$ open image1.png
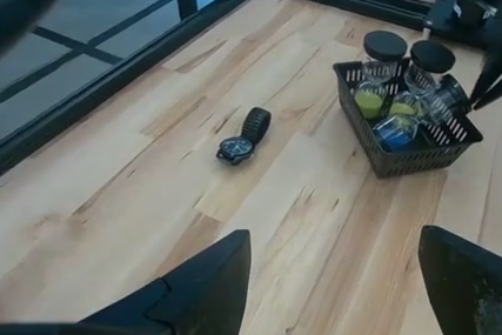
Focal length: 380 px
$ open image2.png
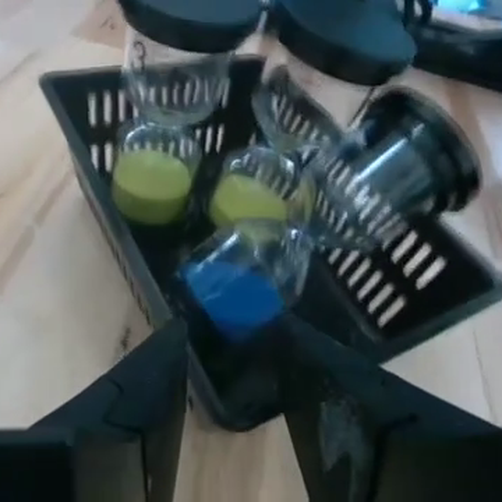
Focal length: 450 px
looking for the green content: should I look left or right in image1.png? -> right
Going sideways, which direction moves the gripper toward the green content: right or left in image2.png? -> left
